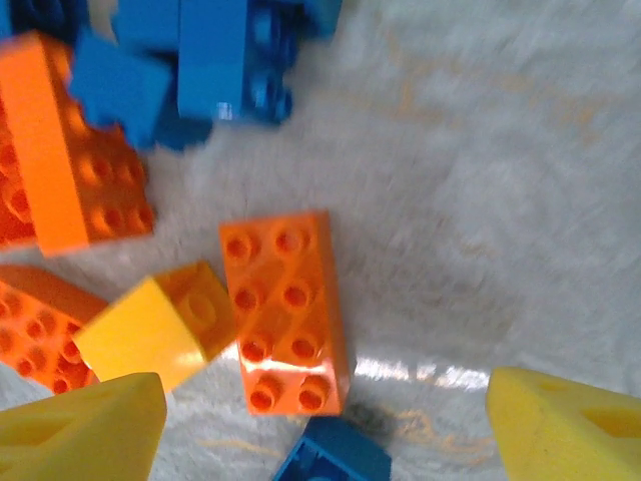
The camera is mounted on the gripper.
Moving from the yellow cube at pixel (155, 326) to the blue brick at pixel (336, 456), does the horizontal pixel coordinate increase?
Yes.

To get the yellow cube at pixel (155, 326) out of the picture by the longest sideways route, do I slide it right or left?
Right.

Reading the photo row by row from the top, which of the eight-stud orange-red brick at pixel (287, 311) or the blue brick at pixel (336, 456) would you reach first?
The eight-stud orange-red brick.

